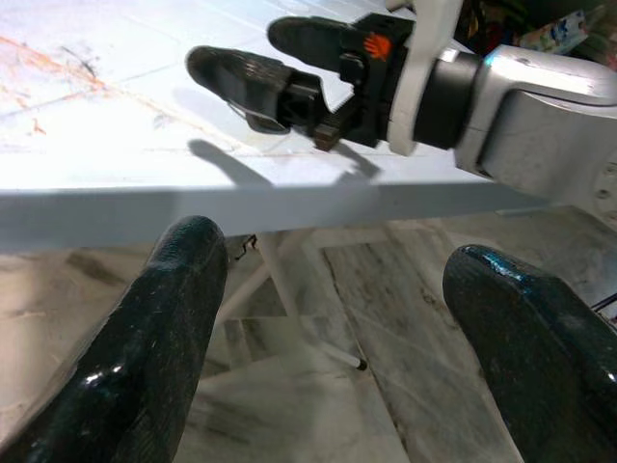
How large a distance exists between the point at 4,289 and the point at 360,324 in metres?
0.843

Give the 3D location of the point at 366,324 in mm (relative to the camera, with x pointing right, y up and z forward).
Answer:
(150, -253, 1068)

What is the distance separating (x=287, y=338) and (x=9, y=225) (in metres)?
0.834

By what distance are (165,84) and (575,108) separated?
25.1 centimetres

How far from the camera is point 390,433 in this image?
2.929ft

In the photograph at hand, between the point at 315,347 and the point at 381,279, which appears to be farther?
the point at 381,279

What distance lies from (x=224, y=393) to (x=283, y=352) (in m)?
0.164

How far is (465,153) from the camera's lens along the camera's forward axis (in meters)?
0.185

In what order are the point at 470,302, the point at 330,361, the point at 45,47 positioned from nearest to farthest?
the point at 470,302 → the point at 45,47 → the point at 330,361

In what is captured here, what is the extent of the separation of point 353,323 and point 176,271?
1.023 metres

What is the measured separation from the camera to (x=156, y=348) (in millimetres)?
60

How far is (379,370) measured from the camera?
985 mm

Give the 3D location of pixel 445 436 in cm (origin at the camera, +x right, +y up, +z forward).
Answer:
(31.9, -48.7, 92.7)

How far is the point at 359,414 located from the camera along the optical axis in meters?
0.898

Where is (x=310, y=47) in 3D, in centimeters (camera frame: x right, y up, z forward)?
(-0.1, 10.9, 23.0)

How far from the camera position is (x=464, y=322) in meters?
0.094

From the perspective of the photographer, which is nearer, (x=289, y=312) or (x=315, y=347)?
(x=289, y=312)

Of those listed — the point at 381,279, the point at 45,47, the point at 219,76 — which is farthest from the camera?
the point at 381,279

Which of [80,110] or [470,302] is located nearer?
[470,302]

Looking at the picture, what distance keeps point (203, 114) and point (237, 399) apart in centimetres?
73.6

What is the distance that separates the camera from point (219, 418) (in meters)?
0.820

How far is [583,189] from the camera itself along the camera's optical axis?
163mm

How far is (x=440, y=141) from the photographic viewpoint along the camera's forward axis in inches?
7.39
